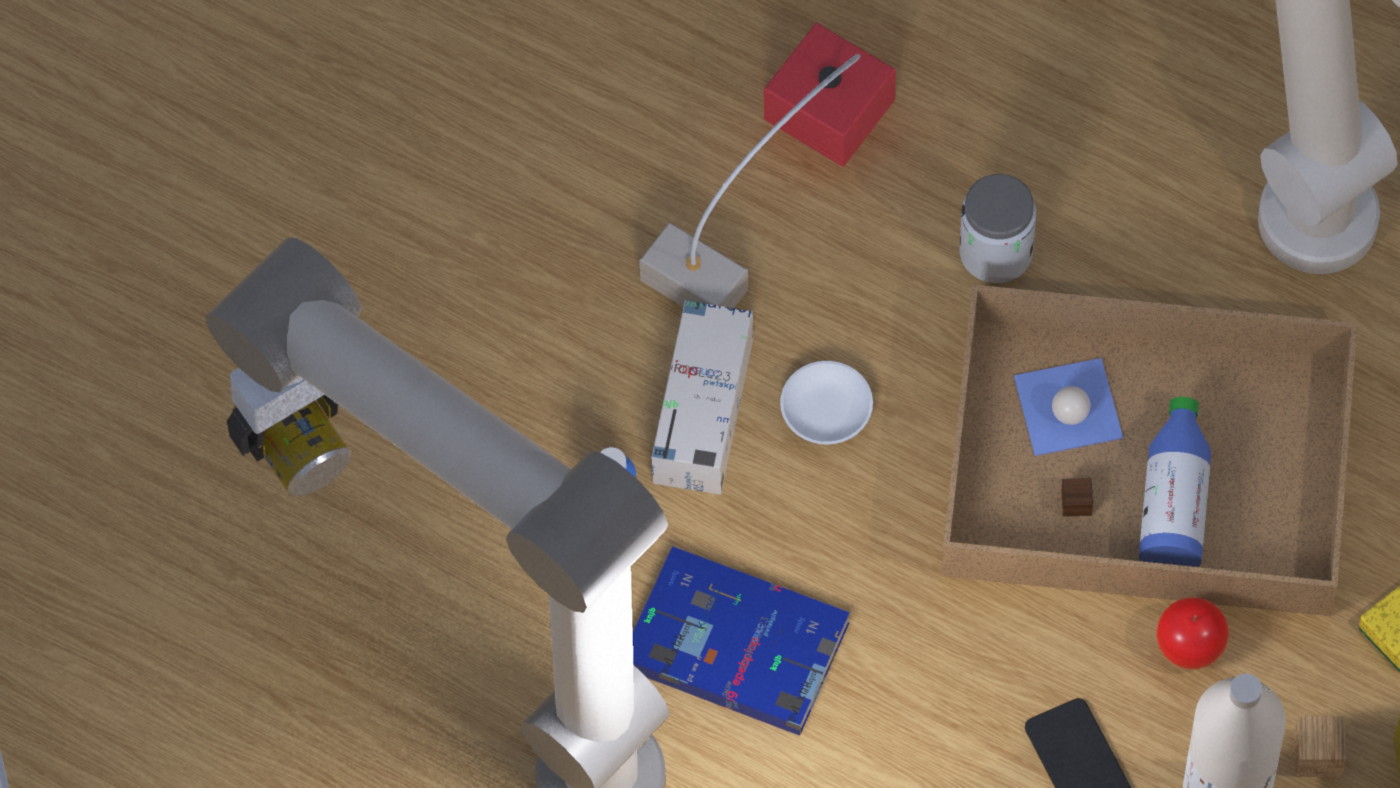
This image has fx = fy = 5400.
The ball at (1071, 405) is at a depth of 5.6 m.
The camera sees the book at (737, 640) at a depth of 5.5 m.
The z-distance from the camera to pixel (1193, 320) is 5.6 m.
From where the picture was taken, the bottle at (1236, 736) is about 5.2 m away.
